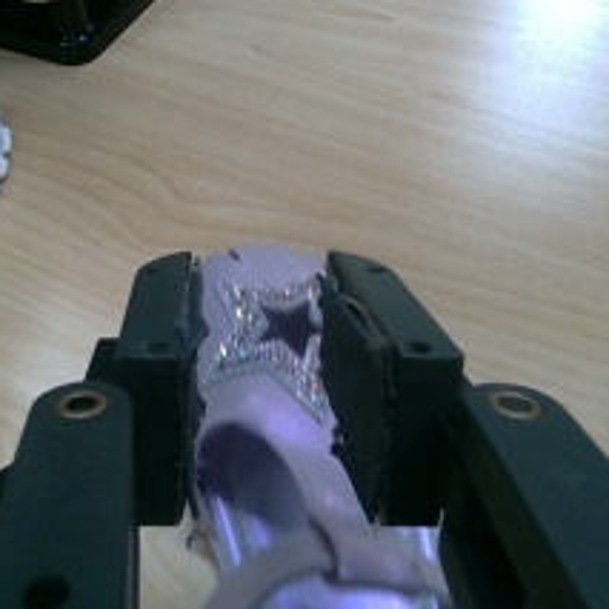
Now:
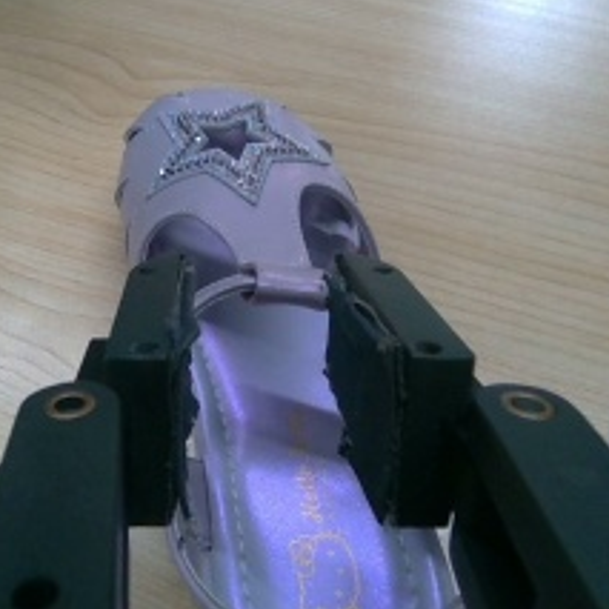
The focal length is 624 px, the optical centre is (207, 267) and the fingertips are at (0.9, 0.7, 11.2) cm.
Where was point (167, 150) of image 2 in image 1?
[224, 330]
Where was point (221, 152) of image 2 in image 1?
[283, 347]
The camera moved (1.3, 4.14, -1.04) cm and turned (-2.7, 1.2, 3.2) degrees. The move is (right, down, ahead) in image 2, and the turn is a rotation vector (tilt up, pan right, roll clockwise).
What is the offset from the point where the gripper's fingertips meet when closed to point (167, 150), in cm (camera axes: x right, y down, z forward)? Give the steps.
Same point in image 1: (224, 330)
Lens distortion: small
Without the rotation = (224, 330) rotated by (2.7, -1.2, -3.2) degrees = (214, 300)
Parallax in y = 300 - 150 = 150 px
Pixels from centre = 300 - 267 = 33 px
Depth = (focal length · move down - pixels from centre · move ahead) / parallax = (624 · 4.14 - 33 · (-1.04)) / 150 = (2583.36 - (-34.32)) / 150 = 2617.68 / 150 = 17.5 cm
Right of the camera = (x - centre x) · depth / focal length = (167 - 207) · 17.5 / 624 = -1.1 cm
Down from the camera = (y - centre y) · depth / focal length = (150 - 267) · 17.5 / 624 = -3.3 cm
Offset = (right, down, depth) - fingertips = (-1.1, -3.3, 17.5) - (0.9, 0.7, 11.2) = (-2.0, -4.0, 6.3) cm
Between the fingers? no
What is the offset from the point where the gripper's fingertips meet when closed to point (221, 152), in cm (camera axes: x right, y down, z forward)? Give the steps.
Same point in image 1: (283, 347)
Lens distortion: small
Without the rotation = (283, 347) rotated by (2.7, -1.2, -3.2) degrees = (273, 313)
Parallax in y = 313 - 152 = 161 px
Pixels from centre = 313 - 267 = 46 px
Depth = (focal length · move down - pixels from centre · move ahead) / parallax = (624 · 4.14 - 46 · (-1.04)) / 161 = (2583.36 - (-47.84)) / 161 = 2631.2 / 161 = 16.3 cm
Right of the camera = (x - centre x) · depth / focal length = (221 - 207) · 16.3 / 624 = 0.4 cm
Down from the camera = (y - centre y) · depth / focal length = (152 - 267) · 16.3 / 624 = -3.0 cm
Offset = (right, down, depth) - fingertips = (0.4, -3.0, 16.3) - (0.9, 0.7, 11.2) = (-0.5, -3.7, 5.1) cm
Between the fingers? no
